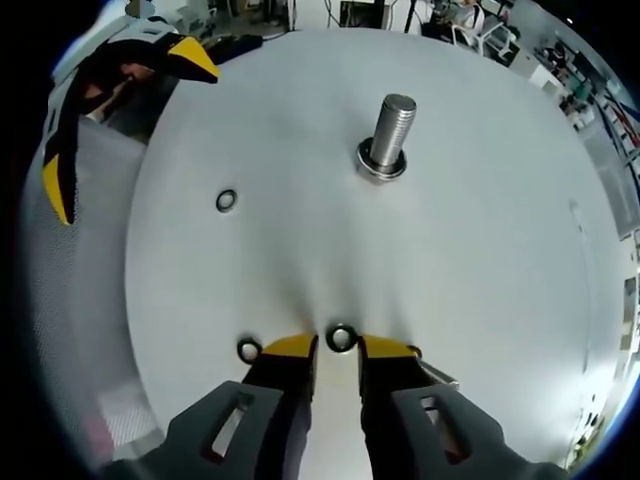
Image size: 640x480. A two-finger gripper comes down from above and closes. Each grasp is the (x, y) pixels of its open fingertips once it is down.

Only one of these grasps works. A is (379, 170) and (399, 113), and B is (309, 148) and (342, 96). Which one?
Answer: A

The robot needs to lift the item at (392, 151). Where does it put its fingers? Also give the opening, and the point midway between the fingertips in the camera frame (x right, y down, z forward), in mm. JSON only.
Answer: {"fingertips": [[344, 122], [432, 156]], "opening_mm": 61, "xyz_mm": [39, -67, 119]}

